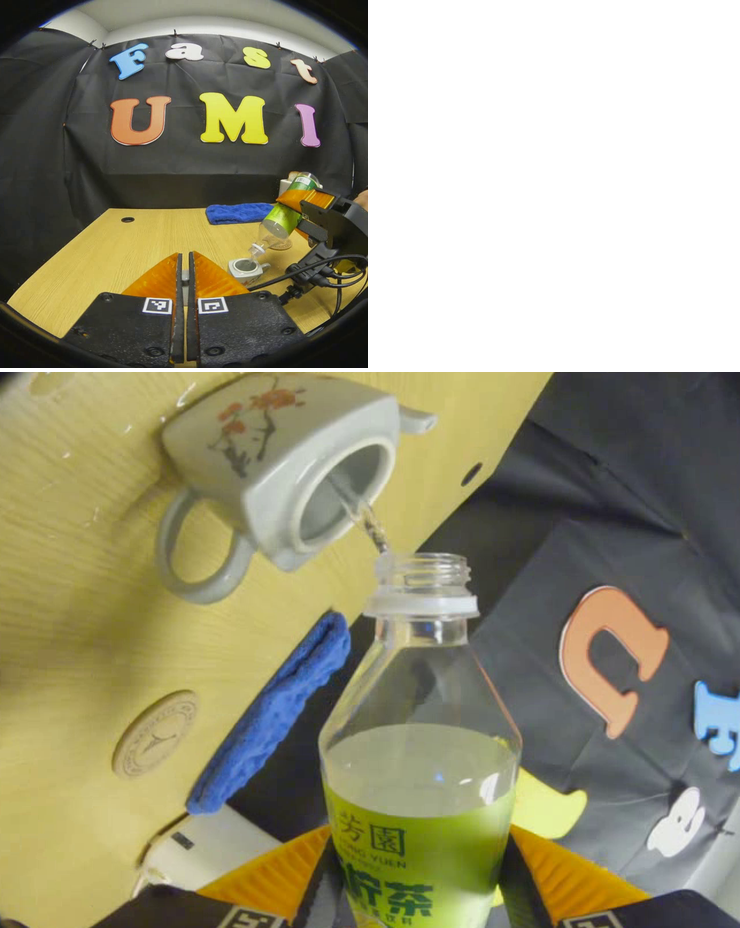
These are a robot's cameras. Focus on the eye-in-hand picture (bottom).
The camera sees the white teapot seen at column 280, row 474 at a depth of 8.3cm.
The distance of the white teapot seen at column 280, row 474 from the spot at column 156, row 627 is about 15.4cm.
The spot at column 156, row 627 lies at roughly 19.2cm from the camera.
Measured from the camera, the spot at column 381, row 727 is 9.5cm away.
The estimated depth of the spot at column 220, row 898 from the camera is 7.4cm.
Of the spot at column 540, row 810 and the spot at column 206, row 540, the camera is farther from the spot at column 540, row 810.
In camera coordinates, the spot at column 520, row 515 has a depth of 71.3cm.
